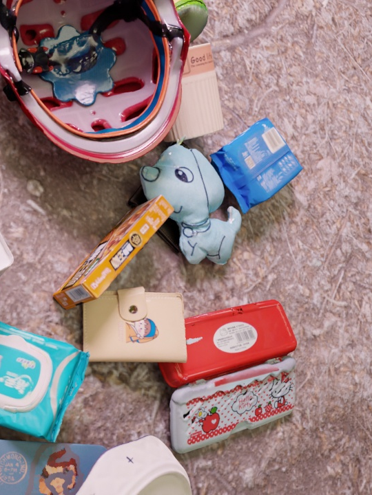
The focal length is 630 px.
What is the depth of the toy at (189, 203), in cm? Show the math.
Opposite edges: (161, 154), (229, 259)
True size ≈ 15.3 cm
Size in pixels = √((229 − 161)² + (259 − 154)²) = 125 px
Depth = focal length × true size ÷ size in pixels = 630 × 15.3 ÷ 125 = 77.1 cm
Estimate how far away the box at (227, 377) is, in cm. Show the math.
Opposite edges: (161, 373), (296, 340)
True size ≈ 16.8 cm
Size in pixels = √((296 − 161)² + (373 − 340)²) = 139 px
Depth = focal length × true size ÷ size in pixels = 630 × 16.8 ÷ 139 = 76.1 cm
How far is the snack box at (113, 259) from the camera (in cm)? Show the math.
Opposite edges: (163, 196), (65, 308)
True size ≈ 16.6 cm
Size in pixels = √((163 − 65)² + (308 − 196)²) = 149 px
Depth = focal length × true size ÷ size in pixels = 630 × 16.6 ÷ 149 = 70.2 cm
